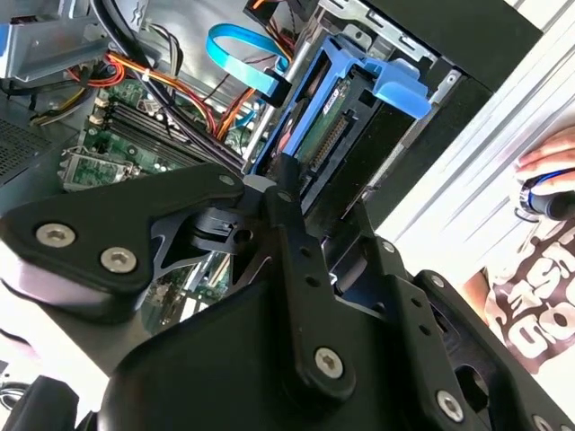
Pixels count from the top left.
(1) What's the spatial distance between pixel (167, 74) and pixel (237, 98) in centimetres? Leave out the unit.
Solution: 6.0
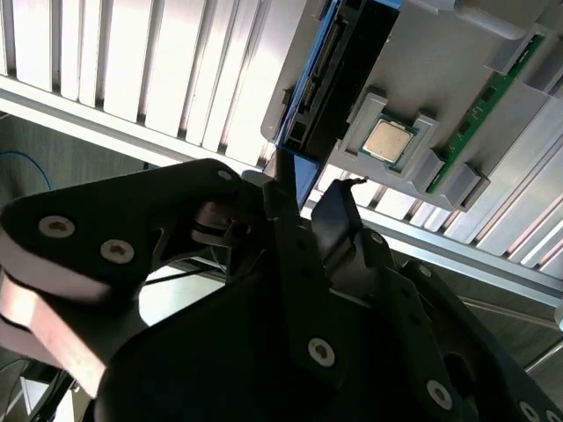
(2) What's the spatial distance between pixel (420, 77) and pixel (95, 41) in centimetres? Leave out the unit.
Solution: 26.9
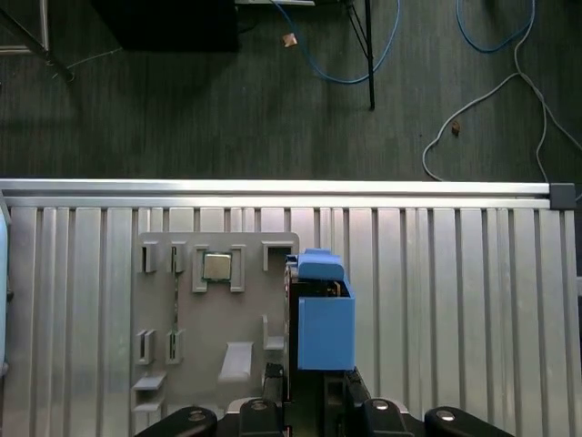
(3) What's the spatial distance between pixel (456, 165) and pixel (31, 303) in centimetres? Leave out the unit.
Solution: 136.1
